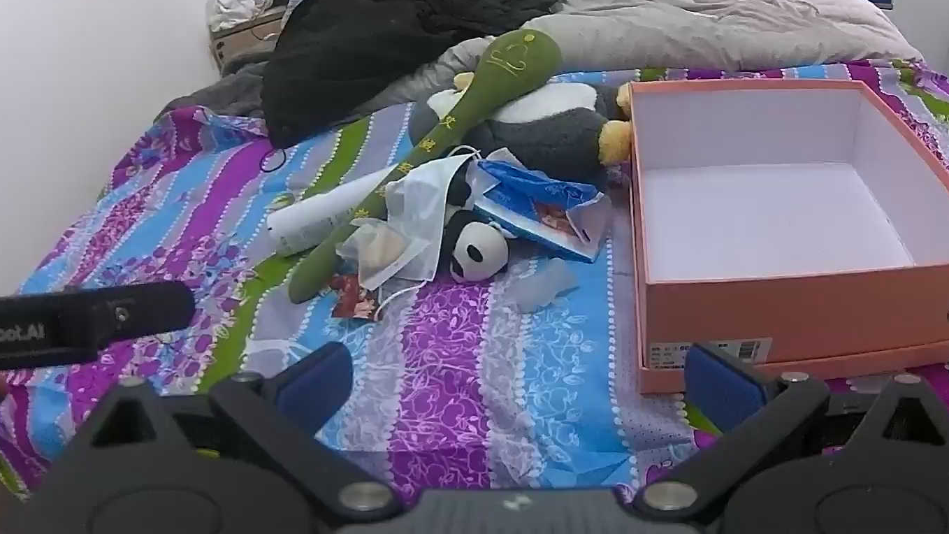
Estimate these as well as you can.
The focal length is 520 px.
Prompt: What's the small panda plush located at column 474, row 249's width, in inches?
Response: Looks like 3 in.

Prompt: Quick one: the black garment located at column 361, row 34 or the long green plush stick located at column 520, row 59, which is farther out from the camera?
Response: The black garment is the more distant one.

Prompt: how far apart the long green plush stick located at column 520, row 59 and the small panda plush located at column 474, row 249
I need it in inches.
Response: Straight line: 10 in.

